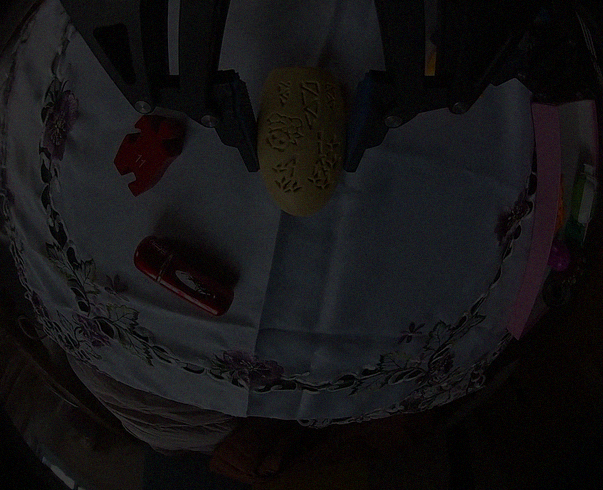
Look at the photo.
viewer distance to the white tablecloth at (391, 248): 14.6 centimeters
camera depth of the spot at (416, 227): 14.1 centimeters
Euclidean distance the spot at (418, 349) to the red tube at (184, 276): 22.5 centimeters
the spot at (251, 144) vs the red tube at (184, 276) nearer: the spot at (251, 144)
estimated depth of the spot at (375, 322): 17.1 centimeters
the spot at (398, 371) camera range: 20.6 centimeters
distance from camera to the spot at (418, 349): 19.2 centimeters
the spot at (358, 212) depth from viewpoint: 13.6 centimeters
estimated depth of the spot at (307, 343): 17.6 centimeters
